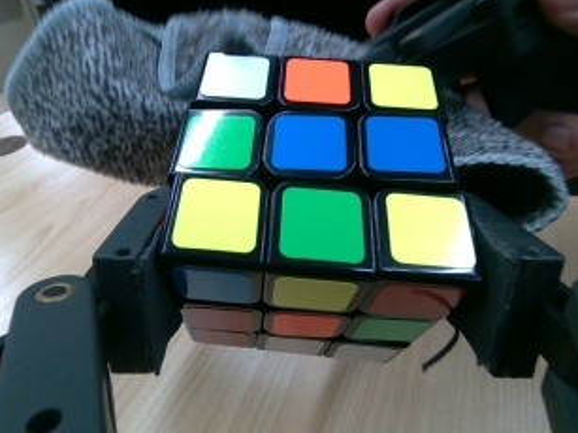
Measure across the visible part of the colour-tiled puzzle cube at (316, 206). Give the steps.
Actual span ~ 5.8 cm
Edges: (174, 195), (467, 219)
Span in the image = sqrt((467 - 174)**2 + (219 - 195)**2) = 294 px
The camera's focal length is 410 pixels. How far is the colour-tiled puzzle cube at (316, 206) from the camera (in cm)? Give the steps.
Depth = focal length * actual span / span in the image = 410 * 5.8 / 294 = 8.1 cm
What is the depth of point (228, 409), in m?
0.184
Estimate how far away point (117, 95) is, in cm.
12.8
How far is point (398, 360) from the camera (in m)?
0.198
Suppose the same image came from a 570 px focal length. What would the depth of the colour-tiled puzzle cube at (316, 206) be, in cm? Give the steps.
Depth = focal length * actual span / span in the image = 570 * 5.8 / 294 = 11.2 cm
